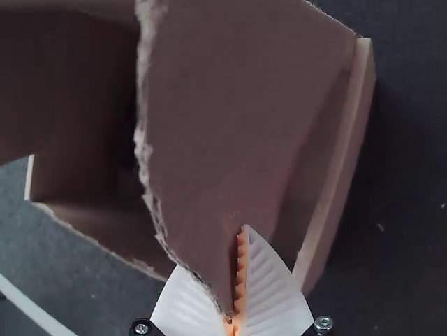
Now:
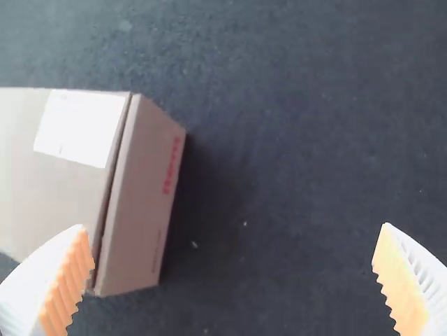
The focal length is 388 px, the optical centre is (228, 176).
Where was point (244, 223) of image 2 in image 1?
[442, 205]
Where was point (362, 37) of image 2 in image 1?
out of view
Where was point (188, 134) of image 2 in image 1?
[378, 80]
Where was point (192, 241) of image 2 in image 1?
[377, 224]
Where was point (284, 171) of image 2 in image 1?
out of view
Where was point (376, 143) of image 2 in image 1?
out of view
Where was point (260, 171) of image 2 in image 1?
out of view
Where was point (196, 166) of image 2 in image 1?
[390, 124]
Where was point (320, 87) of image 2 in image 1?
out of view
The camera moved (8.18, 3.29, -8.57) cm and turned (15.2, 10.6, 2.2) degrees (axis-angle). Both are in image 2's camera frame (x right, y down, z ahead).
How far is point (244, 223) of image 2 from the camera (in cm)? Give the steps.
Same point in image 1: (442, 205)
Lens distortion: too large to triangulate
Estimated depth ~ 29.4 cm
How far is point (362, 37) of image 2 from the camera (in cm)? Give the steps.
Same point in image 1: out of view, so can't triangulate
Estimated depth ~ 29.6 cm
